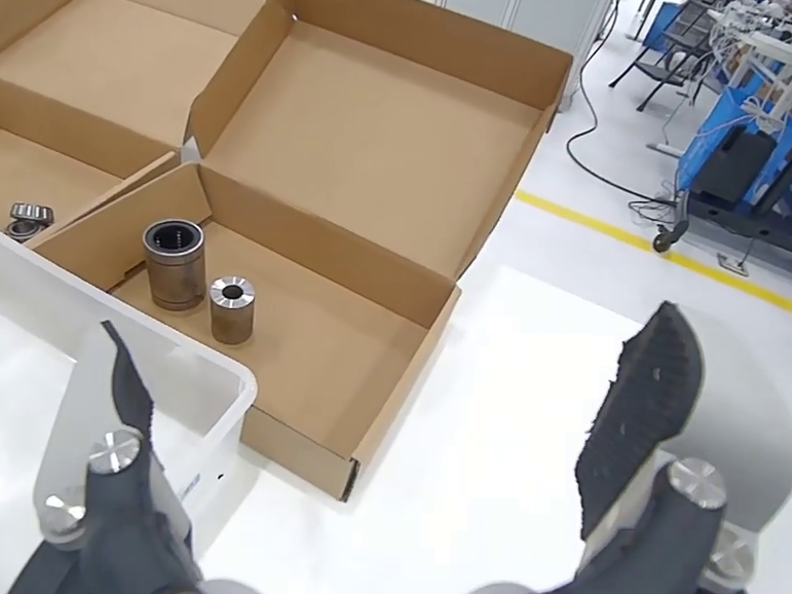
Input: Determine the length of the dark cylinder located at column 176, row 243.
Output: 8.2 cm
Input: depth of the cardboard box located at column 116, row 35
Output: 62.2 cm
